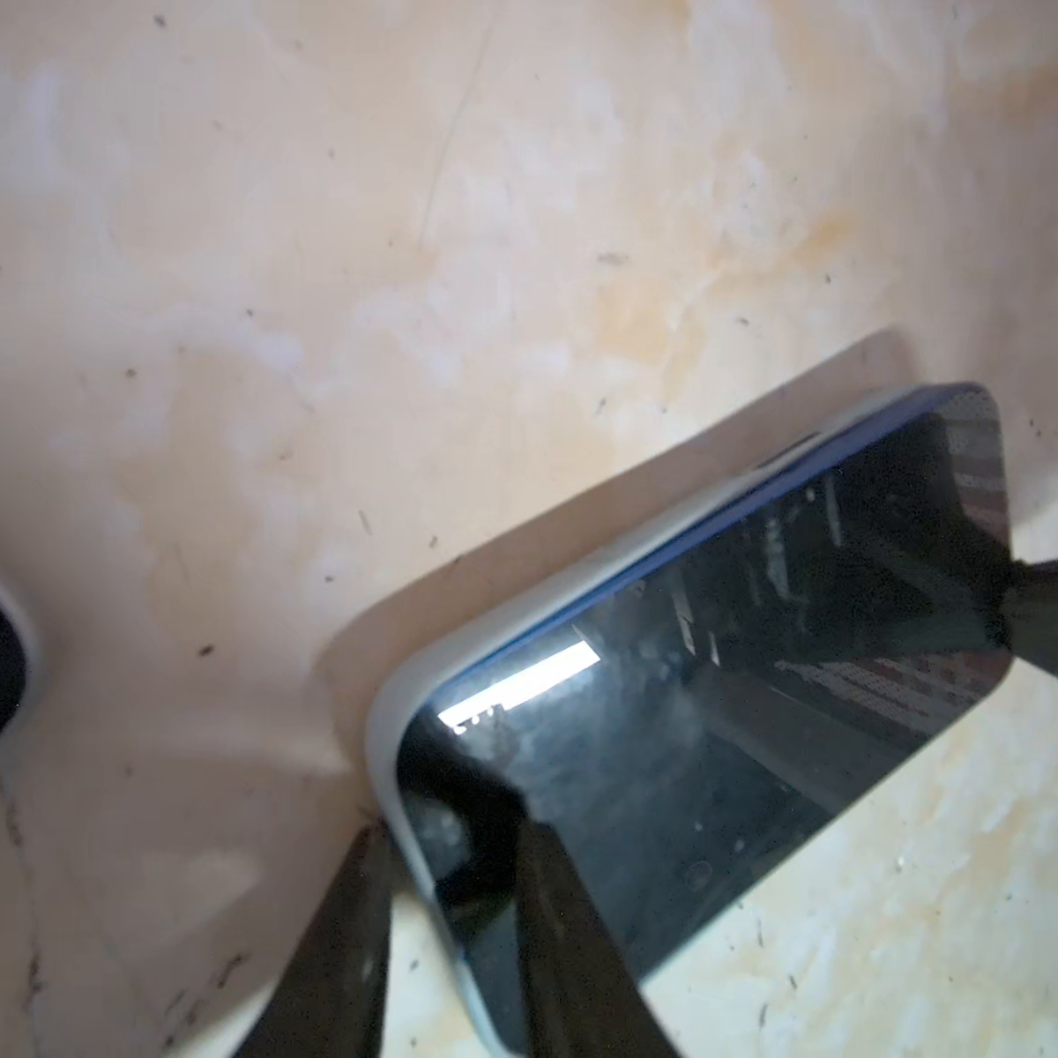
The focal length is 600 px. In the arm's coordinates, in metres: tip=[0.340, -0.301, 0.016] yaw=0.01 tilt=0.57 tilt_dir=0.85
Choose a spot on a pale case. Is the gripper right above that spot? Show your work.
Pale case: at (381, 732)
Going straight down, the gripper lands at: (449, 866)
Offset right in the picture: about -0.011 m
Offset up in the picture: about 0.022 m
Picture right, in the arm's axes = (cos(yaw), sin(yaw)) = (cos(0.01), sin(0.01)) = (1.000, 0.010)
Picture up, in the arm's axes = (-sin(yaw), cos(yaw)) = (-0.010, 1.000)
Move = offset right * picture right + offset up * picture up = -0.011 * (1.000, 0.010) + 0.022 * (-0.010, 1.000) = (-0.011, 0.022) m
Goal = tip + move = (0.340, -0.301) + (-0.011, 0.022) = (0.329, -0.279) m
Distance to move = sqrt((-0.011)^2 + 0.022^2) = 0.025 m
Lined up (within 0.02 m)? 0.025 >= 0.02, so no
